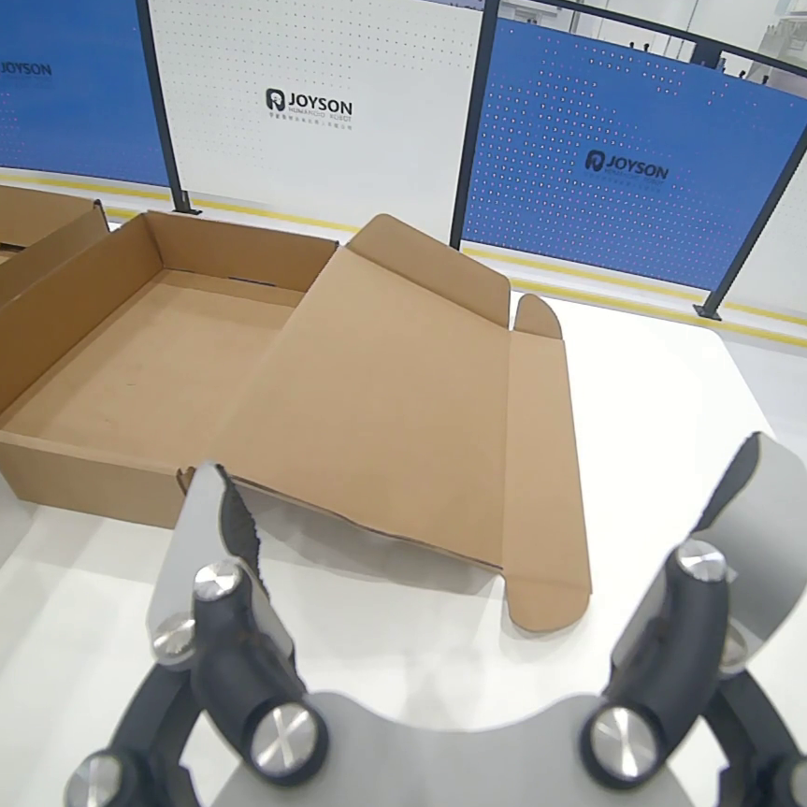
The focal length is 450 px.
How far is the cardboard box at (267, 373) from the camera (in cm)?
36.7
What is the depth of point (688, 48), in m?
1.83
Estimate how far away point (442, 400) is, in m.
0.38
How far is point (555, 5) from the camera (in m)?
1.72
